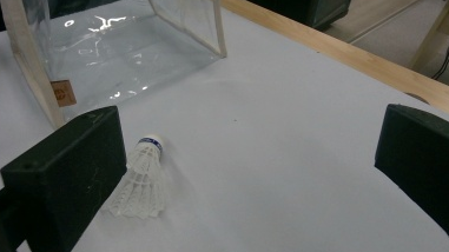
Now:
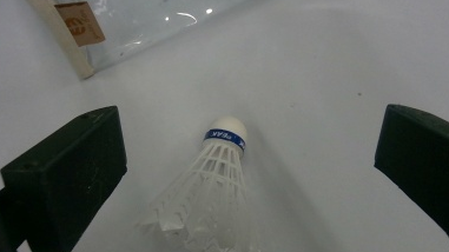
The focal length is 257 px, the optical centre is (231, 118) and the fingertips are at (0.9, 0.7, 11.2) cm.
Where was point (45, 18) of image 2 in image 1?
[43, 88]
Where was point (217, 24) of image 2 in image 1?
[149, 95]
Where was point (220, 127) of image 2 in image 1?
[145, 137]
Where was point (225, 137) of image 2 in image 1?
[147, 140]
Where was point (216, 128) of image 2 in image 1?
[142, 138]
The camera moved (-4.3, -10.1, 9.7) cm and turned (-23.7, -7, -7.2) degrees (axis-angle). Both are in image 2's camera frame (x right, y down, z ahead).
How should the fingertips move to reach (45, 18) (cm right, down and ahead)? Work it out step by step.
Match in image 1: (43, 88)
Lens distortion: small
Without the rotation = (43, 88) rotated by (23.7, 7, 7.2) degrees = (74, -50)
Shift in y = -50 - 18 = -68 px
Pixels from centre = -50 - 118 = -168 px
Depth = (focal length * move down - pixels from centre * move ahead) / shift = (257 * (-10.1) - (-168) * 9.7) / (-68) = (-2595.7 - (-1629.6)) / (-68) = -966.1 / (-68) = 14.2 cm
Right of the camera ~ -10.4 cm
Down from the camera ~ -5.7 cm
From the fingertips = (right, down, depth) - fingertips = (-10.4, -5.7, 14.2) - (0.9, 0.7, 11.2) = (-11.3, -6.4, 3.0) cm
Is that point where the fingertips would close? no
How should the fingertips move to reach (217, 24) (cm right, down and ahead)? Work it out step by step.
Match in image 1: (149, 95)
Lens distortion: small
Without the rotation = (149, 95) rotated by (23.7, 7, 7.2) degrees = (185, -30)
Shift in y = -30 - 24 = -54 px
Pixels from centre = -30 - 118 = -148 px
Depth = (focal length * move down - pixels from centre * move ahead) / shift = (257 * (-10.1) - (-148) * 9.7) / (-54) = (-2595.7 - (-1435.6)) / (-54) = -1160.1 / (-54) = 21.5 cm
Right of the camera = (x - centre x) * depth / focal length = (217 - 231) * 21.5 / 257 = -1.2 cm
Down from the camera = (y - centre y) * depth / focal length = (24 - 118) * 21.5 / 257 = -7.9 cm
From the fingertips = (right, down, depth) - fingertips = (-1.2, -7.9, 21.5) - (0.9, 0.7, 11.2) = (-2.1, -8.6, 10.3) cm
Is that point where the fingertips would close? no
